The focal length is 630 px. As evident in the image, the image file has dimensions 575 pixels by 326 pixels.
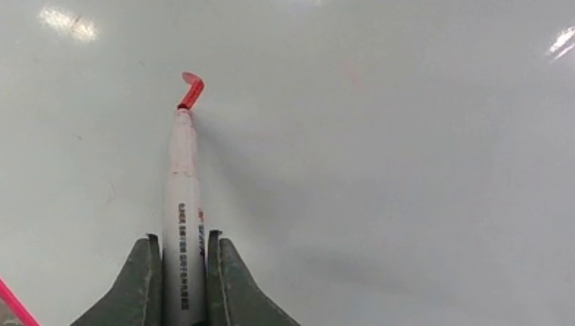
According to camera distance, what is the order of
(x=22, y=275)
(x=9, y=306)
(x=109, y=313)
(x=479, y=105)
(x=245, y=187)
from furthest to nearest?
1. (x=9, y=306)
2. (x=22, y=275)
3. (x=245, y=187)
4. (x=479, y=105)
5. (x=109, y=313)

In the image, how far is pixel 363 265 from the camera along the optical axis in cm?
19.1

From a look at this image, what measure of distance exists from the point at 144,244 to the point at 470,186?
0.303 ft

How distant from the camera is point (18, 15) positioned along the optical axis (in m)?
0.178

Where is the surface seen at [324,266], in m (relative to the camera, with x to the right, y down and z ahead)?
(0.010, 0.031, 0.193)

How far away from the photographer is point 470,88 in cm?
16.5

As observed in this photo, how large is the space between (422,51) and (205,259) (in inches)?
3.18

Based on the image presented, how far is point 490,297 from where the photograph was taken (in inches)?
7.36

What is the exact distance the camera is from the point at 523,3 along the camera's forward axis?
15.6 centimetres

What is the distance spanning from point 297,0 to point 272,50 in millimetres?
14

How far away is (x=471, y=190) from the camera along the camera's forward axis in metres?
0.176

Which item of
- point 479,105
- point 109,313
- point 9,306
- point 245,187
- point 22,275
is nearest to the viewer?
point 109,313

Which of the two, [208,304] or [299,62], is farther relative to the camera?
[299,62]

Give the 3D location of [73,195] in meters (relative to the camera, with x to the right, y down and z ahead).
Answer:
(-0.070, 0.011, 0.200)

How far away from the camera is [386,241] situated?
0.186 meters

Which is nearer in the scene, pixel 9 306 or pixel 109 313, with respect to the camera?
pixel 109 313

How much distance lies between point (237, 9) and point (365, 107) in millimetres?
42

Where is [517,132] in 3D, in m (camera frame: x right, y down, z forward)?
(0.056, -0.007, 0.168)

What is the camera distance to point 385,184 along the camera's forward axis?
179mm

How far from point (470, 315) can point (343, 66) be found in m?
0.082

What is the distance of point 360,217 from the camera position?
0.185 meters

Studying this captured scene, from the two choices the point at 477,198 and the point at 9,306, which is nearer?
the point at 477,198
